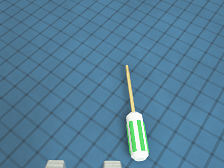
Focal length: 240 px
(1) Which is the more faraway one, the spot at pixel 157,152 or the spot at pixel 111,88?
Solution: I think the spot at pixel 111,88.
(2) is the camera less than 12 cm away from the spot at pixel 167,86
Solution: no
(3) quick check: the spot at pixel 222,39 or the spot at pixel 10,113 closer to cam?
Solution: The spot at pixel 10,113 sits closer.
